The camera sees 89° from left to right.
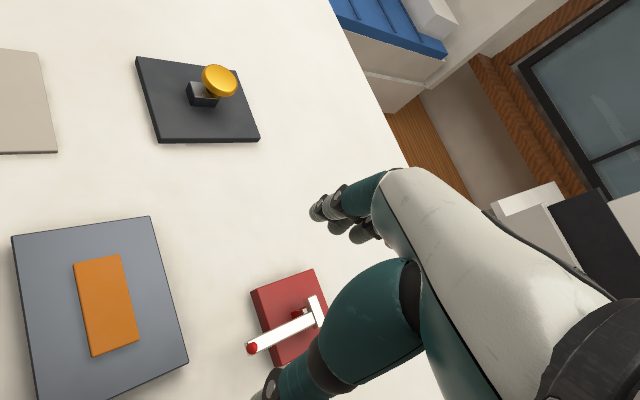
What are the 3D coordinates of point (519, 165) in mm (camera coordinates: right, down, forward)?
(1682, -291, 2767)

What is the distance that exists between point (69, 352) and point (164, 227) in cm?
15.9

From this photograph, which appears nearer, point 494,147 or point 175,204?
point 175,204

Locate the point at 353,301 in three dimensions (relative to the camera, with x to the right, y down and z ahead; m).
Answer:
(0.010, 0.031, 0.102)

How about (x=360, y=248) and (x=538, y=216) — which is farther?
(x=538, y=216)

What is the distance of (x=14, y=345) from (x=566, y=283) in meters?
0.410

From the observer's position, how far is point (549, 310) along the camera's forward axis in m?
0.066

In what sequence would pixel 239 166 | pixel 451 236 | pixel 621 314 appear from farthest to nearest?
pixel 239 166 > pixel 451 236 > pixel 621 314

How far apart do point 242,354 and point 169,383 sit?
0.278 feet

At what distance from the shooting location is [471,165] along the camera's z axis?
3.058 m

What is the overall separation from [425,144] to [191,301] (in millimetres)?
2908

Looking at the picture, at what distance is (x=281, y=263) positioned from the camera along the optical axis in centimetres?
48.8

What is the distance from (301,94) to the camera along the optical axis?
68.5 cm

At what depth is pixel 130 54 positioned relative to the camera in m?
0.486

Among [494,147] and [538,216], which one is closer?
[538,216]

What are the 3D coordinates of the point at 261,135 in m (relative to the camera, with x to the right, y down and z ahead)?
(-0.102, -0.112, 0.571)

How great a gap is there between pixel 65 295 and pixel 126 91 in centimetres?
28.6

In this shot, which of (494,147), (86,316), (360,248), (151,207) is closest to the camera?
(86,316)

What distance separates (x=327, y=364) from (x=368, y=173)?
61.4cm

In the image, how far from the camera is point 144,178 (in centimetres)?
42.2

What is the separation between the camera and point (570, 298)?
0.224ft

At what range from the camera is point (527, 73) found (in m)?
2.577

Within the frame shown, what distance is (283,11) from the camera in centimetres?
77.7
